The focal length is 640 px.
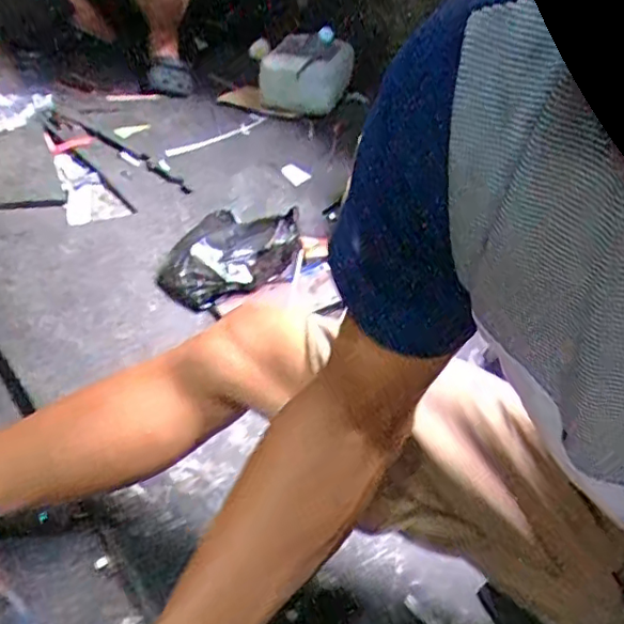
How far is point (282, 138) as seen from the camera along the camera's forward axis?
4.260 feet

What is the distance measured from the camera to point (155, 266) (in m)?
0.984

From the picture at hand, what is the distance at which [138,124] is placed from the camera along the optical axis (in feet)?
4.174

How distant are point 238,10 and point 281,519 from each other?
1.415 meters

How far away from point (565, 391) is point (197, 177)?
0.957 metres

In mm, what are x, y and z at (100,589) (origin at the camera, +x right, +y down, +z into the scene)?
(-200, 263, 608)

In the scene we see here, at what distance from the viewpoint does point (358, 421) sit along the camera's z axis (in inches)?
16.61

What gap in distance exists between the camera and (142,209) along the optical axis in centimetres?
107.8

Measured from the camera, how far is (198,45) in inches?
58.57

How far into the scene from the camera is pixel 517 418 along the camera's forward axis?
504mm

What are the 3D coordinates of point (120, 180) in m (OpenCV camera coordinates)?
(-0.341, -0.235, 1.139)

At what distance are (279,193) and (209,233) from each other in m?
0.242

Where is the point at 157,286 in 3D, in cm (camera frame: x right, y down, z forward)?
(-22.9, -3.7, 95.1)

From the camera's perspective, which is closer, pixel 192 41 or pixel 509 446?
pixel 509 446

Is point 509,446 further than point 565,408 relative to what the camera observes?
Yes

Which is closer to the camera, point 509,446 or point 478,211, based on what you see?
point 478,211

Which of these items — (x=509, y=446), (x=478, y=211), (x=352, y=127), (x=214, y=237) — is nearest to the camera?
(x=478, y=211)

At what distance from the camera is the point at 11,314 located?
827 mm

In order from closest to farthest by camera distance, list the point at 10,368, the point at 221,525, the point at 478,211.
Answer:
the point at 478,211 → the point at 221,525 → the point at 10,368

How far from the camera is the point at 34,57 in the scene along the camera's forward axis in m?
1.365

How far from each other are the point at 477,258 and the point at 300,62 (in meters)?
1.212

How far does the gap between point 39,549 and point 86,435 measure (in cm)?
15.9

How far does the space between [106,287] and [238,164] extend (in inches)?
15.23
